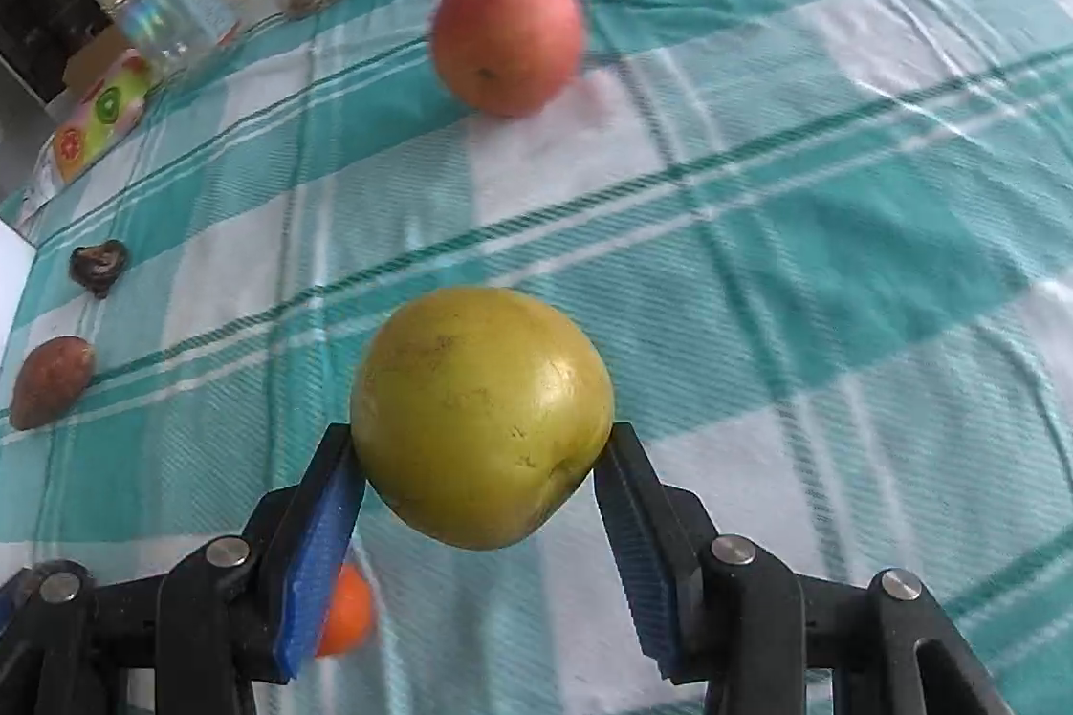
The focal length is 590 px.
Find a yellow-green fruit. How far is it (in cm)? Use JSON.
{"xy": [480, 396], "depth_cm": 8.7}
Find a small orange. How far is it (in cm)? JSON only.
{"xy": [348, 624], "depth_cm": 14.4}
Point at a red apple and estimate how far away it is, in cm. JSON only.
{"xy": [507, 33], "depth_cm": 21.5}
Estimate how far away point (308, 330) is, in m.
0.231
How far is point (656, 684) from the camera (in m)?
0.121
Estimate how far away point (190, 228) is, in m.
0.315
